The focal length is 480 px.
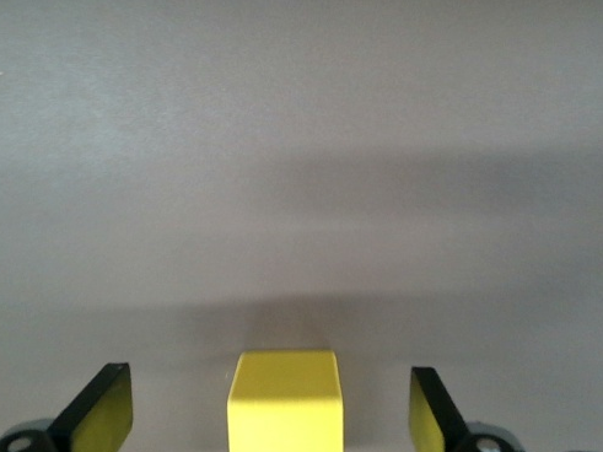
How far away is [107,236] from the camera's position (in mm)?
240

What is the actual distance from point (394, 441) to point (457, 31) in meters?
0.213

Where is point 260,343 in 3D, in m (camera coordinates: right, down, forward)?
(-0.021, 0.061, 0.249)

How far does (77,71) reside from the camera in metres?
0.226

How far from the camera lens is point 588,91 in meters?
0.226

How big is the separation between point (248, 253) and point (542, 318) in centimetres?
15.5

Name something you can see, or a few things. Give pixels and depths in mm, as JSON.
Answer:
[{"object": "block", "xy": [286, 425], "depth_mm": 203}]

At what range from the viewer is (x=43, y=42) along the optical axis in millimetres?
224

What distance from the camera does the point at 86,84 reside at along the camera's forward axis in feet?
0.745

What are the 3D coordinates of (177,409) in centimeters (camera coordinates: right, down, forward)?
(-6.6, 9.7, 25.6)

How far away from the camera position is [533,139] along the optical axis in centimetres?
23.0

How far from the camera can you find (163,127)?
9.07 inches

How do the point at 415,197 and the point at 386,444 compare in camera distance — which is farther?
the point at 386,444

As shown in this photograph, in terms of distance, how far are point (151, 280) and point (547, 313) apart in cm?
20.4

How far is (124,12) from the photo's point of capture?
0.725ft

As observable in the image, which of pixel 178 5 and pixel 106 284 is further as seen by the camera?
pixel 106 284

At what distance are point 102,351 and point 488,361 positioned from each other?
0.661 ft
